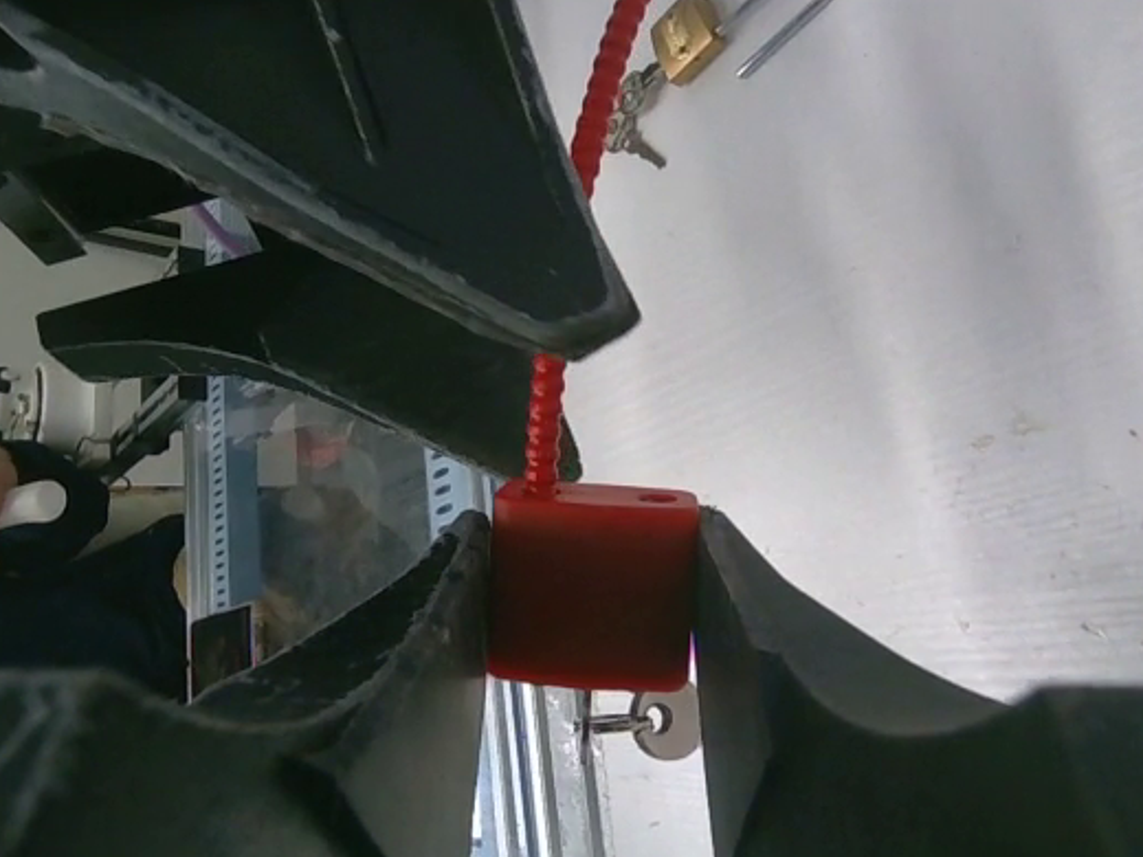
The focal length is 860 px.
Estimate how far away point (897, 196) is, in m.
0.279
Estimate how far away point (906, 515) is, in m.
0.270
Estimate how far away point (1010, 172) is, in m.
0.253
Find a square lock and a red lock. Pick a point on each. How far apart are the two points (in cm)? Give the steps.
Square lock: pixel (691, 40), depth: about 33.8 cm
Red lock: pixel (592, 561), depth: about 13.3 cm
Offset across the image: about 17.9 cm
Depth offset = 33.8 - 13.3 = 20.5 cm
Total distance = sqrt(offset across the image^2 + depth offset^2) = sqrt(17.9^2 + 20.5^2) = 27.2 cm
